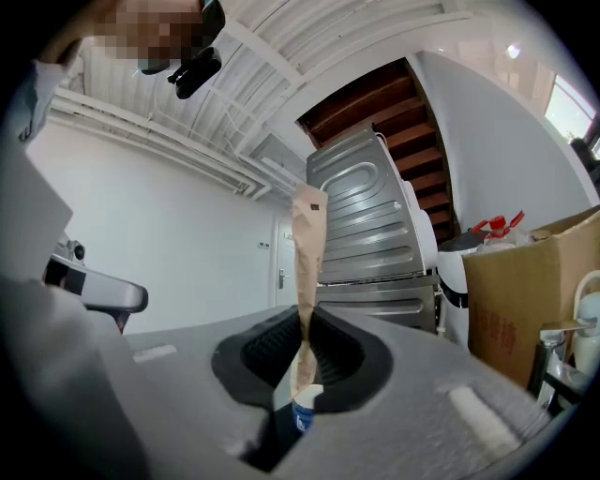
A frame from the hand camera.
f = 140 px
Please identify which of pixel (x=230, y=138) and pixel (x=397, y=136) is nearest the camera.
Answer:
Pixel (x=397, y=136), I think.
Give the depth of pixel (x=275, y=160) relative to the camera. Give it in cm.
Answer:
I'd say 169 centimeters.
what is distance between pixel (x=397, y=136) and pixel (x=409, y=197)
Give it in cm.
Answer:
roughly 112 centimeters
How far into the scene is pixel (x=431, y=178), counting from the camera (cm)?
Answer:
I'd estimate 123 centimeters.
